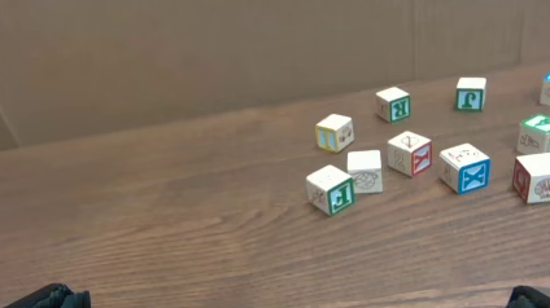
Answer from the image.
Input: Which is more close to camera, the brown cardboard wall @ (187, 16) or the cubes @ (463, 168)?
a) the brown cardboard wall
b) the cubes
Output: b)
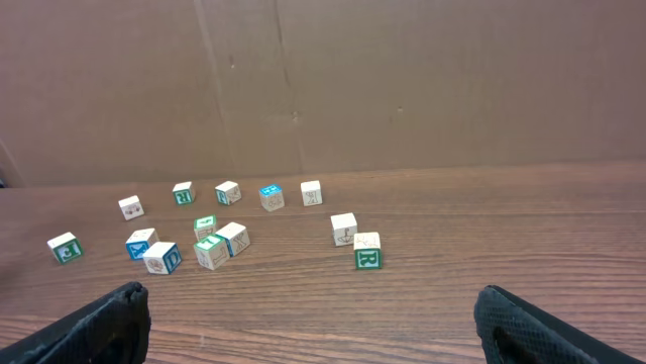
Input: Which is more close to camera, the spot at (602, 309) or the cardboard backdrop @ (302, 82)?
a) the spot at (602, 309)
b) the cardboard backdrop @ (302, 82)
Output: a)
